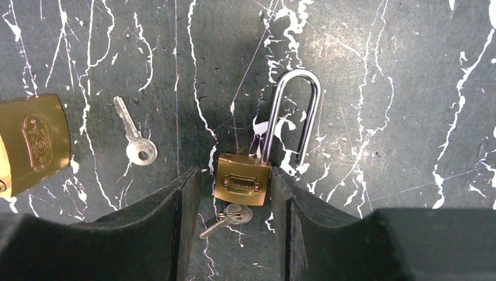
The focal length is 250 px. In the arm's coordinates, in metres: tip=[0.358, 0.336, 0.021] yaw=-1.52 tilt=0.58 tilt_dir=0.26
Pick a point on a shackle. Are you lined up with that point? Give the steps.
Shackle: pixel (300, 72)
Where the gripper would land: (235, 173)
Error right in the picture ≈ 0.035 m
Error up in the picture ≈ 0.056 m
Picture right, in the arm's axes = (cos(yaw), sin(yaw)) = (cos(-1.52), sin(-1.52)) = (0.051, -0.999)
Picture up, in the arm's axes = (-sin(yaw), cos(yaw)) = (0.999, 0.051)
Move = error right * picture right + error up * picture up = 0.035 * (0.051, -0.999) + 0.056 * (0.999, 0.051) = (0.058, -0.032) m
Target = tip + move = (0.358, 0.336) + (0.058, -0.032) = (0.416, 0.304) m
Distance to move = sqrt(0.058^2 + (-0.032)^2) = 0.066 m
Lined up (within 0.02 m)? 0.066 >= 0.02, so no
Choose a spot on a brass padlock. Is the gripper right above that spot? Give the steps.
Brass padlock: pixel (35, 141)
Where the gripper would land: (235, 173)
Error right in the picture ≈ -0.104 m
Error up in the picture ≈ 0.021 m
Picture right, in the arm's axes = (cos(yaw), sin(yaw)) = (cos(-1.52), sin(-1.52)) = (0.051, -0.999)
Picture up, in the arm's axes = (-sin(yaw), cos(yaw)) = (0.999, 0.051)
Move = error right * picture right + error up * picture up = -0.104 * (0.051, -0.999) + 0.021 * (0.999, 0.051) = (0.016, 0.105) m
Target = tip + move = (0.358, 0.336) + (0.016, 0.105) = (0.374, 0.441) m
Distance to move = sqrt(0.016^2 + 0.105^2) = 0.106 m
Lined up (within 0.02 m)? 0.106 >= 0.02, so no
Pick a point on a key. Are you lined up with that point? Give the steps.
Key: pixel (141, 148)
Where the gripper would land: (235, 173)
Error right in the picture ≈ -0.059 m
Error up in the picture ≈ 0.011 m
Picture right, in the arm's axes = (cos(yaw), sin(yaw)) = (cos(-1.52), sin(-1.52)) = (0.051, -0.999)
Picture up, in the arm's axes = (-sin(yaw), cos(yaw)) = (0.999, 0.051)
Move = error right * picture right + error up * picture up = -0.059 * (0.051, -0.999) + 0.011 * (0.999, 0.051) = (0.008, 0.060) m
Target = tip + move = (0.358, 0.336) + (0.008, 0.060) = (0.366, 0.396) m
Distance to move = sqrt(0.008^2 + 0.060^2) = 0.061 m
Lined up (within 0.02 m)? 0.061 >= 0.02, so no
